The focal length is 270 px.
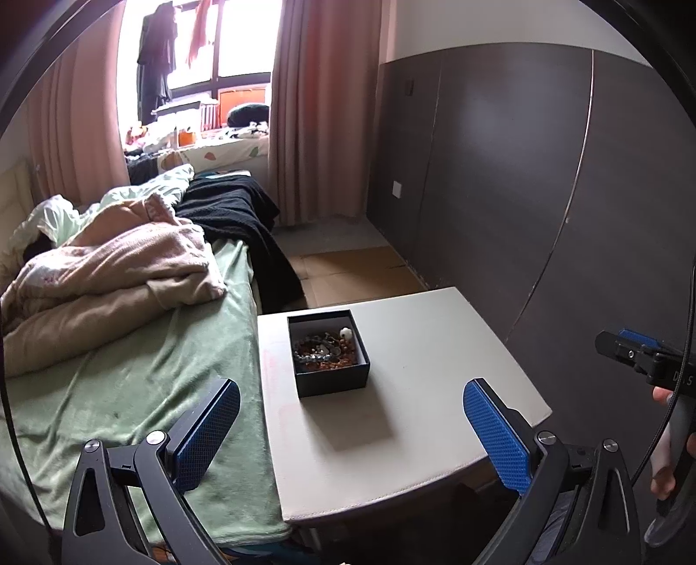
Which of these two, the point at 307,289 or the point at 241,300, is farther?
the point at 307,289

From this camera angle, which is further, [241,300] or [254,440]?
[241,300]

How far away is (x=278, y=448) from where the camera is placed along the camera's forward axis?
1.005 feet

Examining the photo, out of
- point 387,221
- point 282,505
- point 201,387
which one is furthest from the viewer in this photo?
point 387,221

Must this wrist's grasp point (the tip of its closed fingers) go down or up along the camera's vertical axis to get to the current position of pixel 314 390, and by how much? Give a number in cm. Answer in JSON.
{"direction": "down", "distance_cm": 9.0}

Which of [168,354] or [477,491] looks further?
[477,491]

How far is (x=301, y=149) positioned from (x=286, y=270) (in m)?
0.888

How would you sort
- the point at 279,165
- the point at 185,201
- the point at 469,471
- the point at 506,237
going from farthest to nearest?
the point at 279,165
the point at 185,201
the point at 506,237
the point at 469,471

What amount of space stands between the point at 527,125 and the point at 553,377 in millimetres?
802

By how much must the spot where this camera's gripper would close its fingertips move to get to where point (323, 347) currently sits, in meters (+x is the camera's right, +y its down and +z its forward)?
(-0.041, 0.037, 0.288)

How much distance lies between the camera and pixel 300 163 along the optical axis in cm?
147.7

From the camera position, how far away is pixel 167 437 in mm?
64

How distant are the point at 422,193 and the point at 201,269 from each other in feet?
3.590

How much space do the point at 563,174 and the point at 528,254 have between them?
0.945 ft

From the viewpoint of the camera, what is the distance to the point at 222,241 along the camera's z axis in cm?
70.8

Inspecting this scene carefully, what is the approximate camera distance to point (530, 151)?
1.940ft

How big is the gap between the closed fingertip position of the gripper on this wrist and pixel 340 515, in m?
0.253

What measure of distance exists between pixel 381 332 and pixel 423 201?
985mm

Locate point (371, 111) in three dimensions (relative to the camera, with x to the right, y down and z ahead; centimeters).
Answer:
(13.6, -122.2, 139.5)

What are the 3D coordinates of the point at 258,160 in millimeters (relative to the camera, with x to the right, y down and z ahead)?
(-591, -915, 1478)

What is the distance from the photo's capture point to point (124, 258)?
424 mm

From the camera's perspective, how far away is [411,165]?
1263 mm

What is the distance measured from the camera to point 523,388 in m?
0.382

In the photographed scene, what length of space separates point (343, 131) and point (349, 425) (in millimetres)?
1662

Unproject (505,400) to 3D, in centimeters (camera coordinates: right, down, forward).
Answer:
(25.8, 16.3, 36.9)

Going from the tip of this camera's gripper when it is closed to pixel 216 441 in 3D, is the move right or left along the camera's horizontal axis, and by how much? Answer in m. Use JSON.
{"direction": "left", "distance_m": 0.051}

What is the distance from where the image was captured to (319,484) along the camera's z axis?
27.2cm
